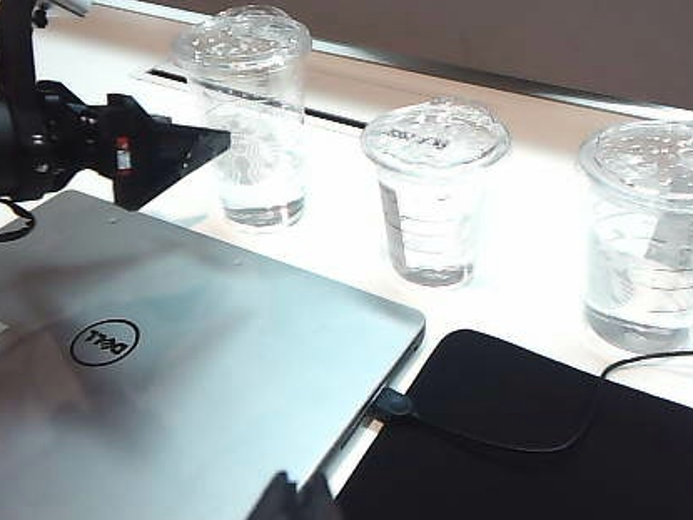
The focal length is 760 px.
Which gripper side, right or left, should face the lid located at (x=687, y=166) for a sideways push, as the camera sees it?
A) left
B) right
B) right

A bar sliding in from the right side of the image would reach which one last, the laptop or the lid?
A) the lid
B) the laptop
B) the laptop

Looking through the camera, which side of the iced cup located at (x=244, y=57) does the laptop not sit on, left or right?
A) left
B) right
B) right

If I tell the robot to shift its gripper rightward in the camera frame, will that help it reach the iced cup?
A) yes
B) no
B) no

